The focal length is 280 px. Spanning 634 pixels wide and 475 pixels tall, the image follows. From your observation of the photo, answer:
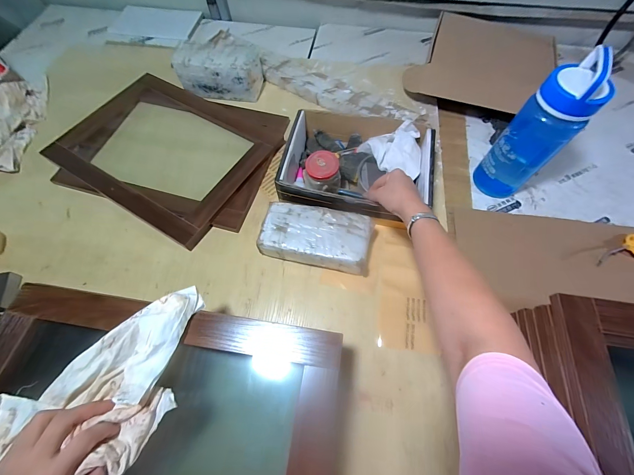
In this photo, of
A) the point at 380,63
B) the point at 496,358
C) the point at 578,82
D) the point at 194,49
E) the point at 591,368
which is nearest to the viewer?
the point at 496,358

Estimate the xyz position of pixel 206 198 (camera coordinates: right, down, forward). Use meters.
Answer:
(-0.242, -0.085, 0.607)

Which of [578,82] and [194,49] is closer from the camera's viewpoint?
[578,82]

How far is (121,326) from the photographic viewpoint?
37.0 centimetres

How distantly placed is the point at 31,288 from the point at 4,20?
5.293ft

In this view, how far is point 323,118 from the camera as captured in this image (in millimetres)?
631

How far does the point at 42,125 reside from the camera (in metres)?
0.739

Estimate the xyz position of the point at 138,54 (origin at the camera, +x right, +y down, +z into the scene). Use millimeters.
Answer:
(-579, -594, 899)

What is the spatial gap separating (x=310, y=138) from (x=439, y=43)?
433 mm

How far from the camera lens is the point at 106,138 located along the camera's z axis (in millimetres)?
705

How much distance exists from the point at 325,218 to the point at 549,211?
52.7 centimetres

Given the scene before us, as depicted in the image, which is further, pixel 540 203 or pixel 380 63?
pixel 380 63

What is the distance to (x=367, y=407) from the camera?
0.443 m

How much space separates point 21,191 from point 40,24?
0.764 metres

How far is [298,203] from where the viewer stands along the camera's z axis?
1.891 ft

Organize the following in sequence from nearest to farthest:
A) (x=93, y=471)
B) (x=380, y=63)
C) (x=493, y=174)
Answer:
(x=93, y=471), (x=493, y=174), (x=380, y=63)

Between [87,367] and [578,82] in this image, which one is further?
[578,82]

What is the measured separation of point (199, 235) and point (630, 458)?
685 millimetres

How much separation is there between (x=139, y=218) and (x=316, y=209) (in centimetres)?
39.2

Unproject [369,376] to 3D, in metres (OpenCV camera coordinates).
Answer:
(0.089, 0.234, 0.466)

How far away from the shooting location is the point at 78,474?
0.287 m

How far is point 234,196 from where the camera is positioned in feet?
2.034

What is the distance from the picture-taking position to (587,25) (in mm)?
827
